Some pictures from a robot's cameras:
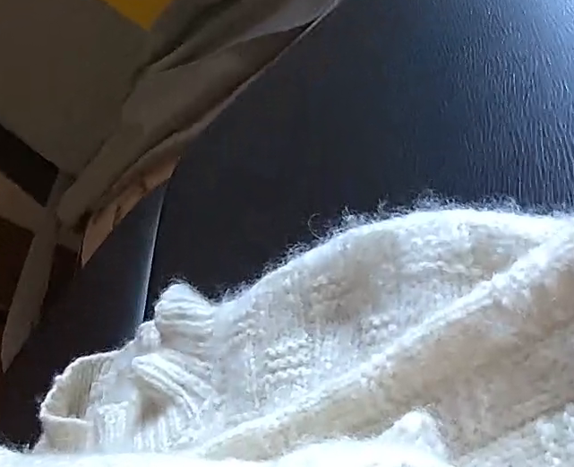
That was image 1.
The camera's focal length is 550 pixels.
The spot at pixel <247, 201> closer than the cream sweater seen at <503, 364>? No
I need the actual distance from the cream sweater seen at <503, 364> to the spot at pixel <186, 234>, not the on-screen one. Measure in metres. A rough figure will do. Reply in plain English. Going straight from the cream sweater seen at <503, 364> to the spot at pixel <186, 234> covers 0.24m.
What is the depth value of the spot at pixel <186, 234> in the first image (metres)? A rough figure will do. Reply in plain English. The distance from the camera to the spot at pixel <186, 234> in the first image comes out to 0.32m.
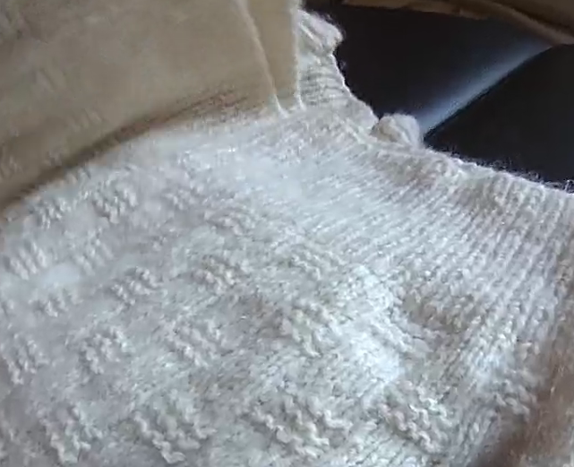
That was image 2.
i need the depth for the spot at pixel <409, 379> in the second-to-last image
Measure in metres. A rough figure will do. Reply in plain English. Along the camera's viewing axis, the spot at pixel <409, 379> in the second-to-last image is 0.11m out.
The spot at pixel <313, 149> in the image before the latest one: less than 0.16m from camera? No
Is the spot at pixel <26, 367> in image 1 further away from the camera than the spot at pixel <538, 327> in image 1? Yes
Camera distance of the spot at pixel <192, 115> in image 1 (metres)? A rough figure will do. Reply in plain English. Relative to the camera, the spot at pixel <192, 115> in image 1 sits at a depth of 0.67m.
